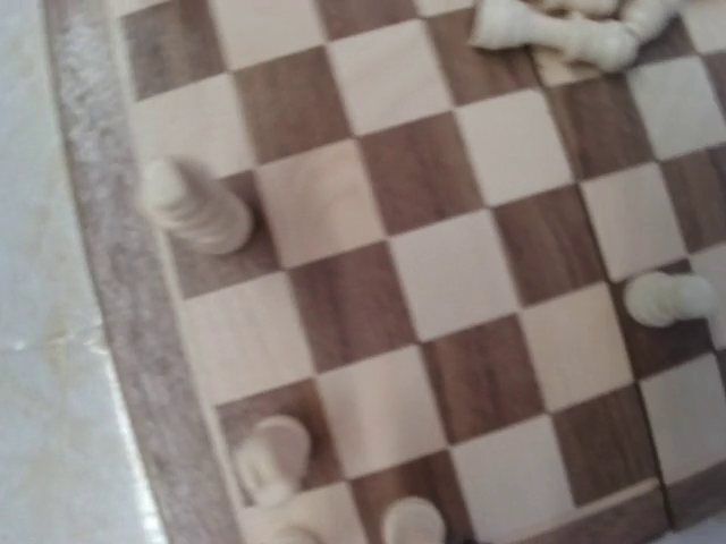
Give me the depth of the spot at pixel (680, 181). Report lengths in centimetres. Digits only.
16.3
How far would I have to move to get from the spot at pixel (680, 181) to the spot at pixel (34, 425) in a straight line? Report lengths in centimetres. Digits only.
22.5
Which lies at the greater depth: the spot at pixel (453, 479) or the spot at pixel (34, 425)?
spot at pixel (34, 425)
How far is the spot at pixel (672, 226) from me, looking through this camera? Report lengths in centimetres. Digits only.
16.2
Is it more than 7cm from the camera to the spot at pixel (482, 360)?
Yes.
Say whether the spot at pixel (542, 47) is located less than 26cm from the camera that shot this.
Yes.
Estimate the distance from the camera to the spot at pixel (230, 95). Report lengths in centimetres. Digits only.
16.3
